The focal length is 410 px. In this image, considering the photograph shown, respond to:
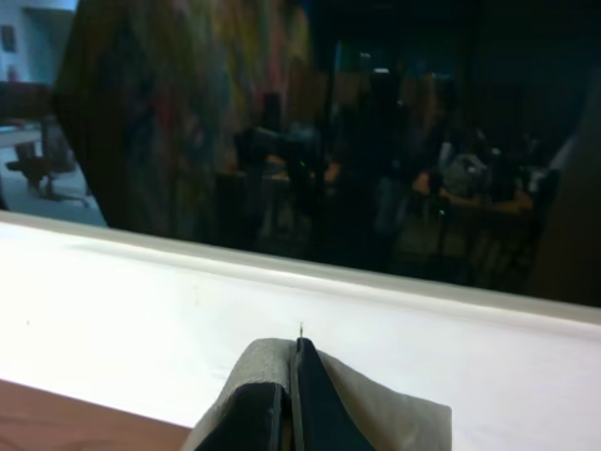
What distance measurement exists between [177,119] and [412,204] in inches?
15.36

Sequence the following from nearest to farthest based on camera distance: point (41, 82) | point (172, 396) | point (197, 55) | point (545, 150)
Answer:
point (545, 150), point (197, 55), point (41, 82), point (172, 396)

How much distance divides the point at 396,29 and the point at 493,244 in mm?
338

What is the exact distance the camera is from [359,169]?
2.006ft

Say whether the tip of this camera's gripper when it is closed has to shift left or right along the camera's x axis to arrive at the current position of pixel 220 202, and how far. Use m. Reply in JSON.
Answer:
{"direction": "left", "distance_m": 0.129}

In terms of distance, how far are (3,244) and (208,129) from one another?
46.5cm

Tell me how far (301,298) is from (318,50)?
0.374 metres

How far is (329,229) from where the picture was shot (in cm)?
65.2

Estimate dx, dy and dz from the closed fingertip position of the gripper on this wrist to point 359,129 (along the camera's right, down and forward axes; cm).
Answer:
(8.9, -17.3, 49.7)

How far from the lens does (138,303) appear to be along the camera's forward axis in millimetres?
723

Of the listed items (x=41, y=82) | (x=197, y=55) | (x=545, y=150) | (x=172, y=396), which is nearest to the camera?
(x=545, y=150)

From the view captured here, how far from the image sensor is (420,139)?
0.580 metres

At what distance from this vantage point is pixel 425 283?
2.124ft

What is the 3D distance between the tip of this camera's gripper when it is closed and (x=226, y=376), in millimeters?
702

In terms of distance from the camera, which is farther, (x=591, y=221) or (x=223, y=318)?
(x=223, y=318)

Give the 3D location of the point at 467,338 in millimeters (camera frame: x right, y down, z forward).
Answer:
(255, 173, 626)

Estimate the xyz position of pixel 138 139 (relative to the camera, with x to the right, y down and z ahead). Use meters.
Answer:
(-0.269, -0.143, 0.664)

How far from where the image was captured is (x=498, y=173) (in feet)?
1.887

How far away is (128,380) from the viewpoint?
0.791 m

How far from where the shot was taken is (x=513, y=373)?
2.074 feet

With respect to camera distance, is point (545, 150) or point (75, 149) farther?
point (75, 149)

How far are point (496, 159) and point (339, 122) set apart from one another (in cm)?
22.4

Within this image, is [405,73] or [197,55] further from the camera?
[197,55]

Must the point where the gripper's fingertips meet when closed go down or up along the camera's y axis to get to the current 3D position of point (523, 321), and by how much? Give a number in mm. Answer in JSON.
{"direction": "down", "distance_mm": 106}

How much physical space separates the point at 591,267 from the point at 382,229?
0.986 feet

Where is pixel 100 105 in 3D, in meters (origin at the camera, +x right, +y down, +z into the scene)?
(-0.330, -0.198, 0.656)

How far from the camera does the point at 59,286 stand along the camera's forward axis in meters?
0.745
